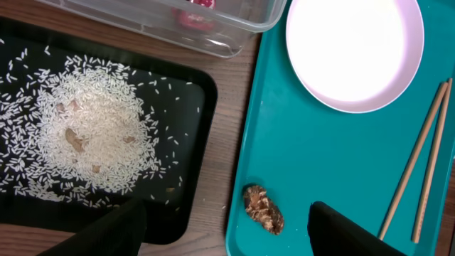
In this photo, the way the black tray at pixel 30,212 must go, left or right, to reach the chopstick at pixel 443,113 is right.
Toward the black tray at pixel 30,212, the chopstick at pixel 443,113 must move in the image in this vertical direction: down.
